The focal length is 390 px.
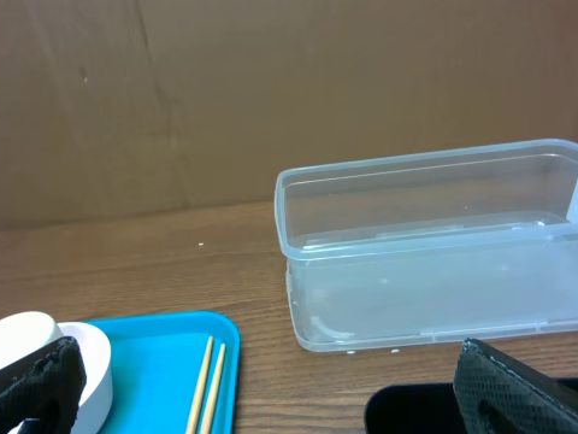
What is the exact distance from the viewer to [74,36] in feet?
1.68

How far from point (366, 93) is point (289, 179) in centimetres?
22.1

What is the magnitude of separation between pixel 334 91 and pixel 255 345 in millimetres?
372

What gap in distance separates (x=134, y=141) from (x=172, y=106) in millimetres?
84

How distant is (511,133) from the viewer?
1.960 ft

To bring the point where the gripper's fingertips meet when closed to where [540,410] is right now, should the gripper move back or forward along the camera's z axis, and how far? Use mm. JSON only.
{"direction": "back", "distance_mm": 26}

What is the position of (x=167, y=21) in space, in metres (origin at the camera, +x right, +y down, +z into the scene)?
(-0.161, -0.261, 0.508)

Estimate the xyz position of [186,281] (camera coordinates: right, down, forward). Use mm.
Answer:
(-122, 76, 454)

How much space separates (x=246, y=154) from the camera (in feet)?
1.97

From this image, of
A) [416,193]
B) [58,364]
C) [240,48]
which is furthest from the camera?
[240,48]

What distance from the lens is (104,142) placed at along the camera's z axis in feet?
1.91

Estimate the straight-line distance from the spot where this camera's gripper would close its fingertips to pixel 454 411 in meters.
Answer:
0.21

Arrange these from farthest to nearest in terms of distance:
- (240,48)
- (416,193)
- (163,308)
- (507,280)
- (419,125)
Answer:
(419,125)
(240,48)
(416,193)
(163,308)
(507,280)

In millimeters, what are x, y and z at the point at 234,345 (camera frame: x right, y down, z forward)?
(-47, 110, 334)

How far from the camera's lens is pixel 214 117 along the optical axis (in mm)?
572

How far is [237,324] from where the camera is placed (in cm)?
37.9

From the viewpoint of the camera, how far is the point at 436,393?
0.805ft

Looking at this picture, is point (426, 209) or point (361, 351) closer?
point (361, 351)

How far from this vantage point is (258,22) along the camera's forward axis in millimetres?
514

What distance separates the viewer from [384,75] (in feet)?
1.81

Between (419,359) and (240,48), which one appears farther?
(240,48)

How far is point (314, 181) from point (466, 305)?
194 mm

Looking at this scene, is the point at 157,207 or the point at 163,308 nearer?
the point at 163,308

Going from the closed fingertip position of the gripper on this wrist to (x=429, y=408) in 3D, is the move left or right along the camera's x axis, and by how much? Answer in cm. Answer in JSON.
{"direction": "right", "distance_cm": 9.3}

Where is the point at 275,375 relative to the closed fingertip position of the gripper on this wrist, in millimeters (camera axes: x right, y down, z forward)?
(-6, 95, 225)

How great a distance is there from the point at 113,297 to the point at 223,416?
22.7 centimetres

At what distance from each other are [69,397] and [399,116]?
57.0 centimetres
